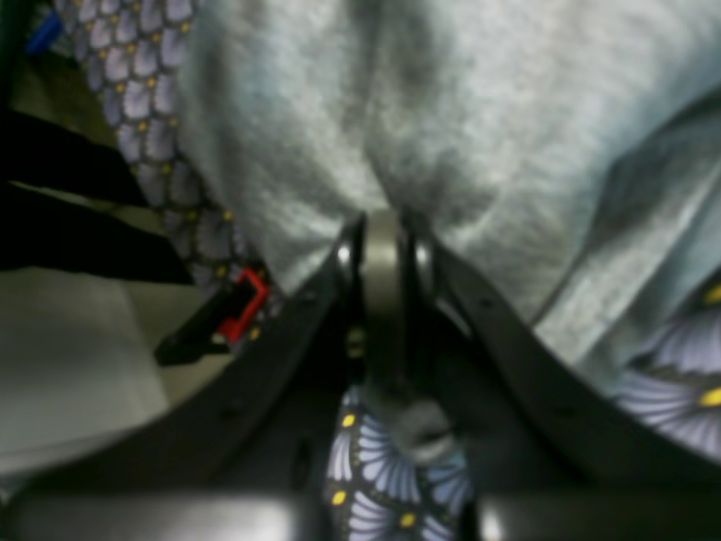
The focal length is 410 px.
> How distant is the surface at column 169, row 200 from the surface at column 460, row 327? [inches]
That's roughly 8.3 inches.
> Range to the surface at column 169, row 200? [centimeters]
That's 24.1 centimeters.
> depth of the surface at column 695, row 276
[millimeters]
The surface at column 695, row 276 sits about 102 millimeters away.
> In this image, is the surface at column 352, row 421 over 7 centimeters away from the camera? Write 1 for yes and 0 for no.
1
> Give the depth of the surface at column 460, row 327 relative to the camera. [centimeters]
Estimated at 7.9 centimeters.
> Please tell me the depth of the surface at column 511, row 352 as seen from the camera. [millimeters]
Approximately 66 millimeters.
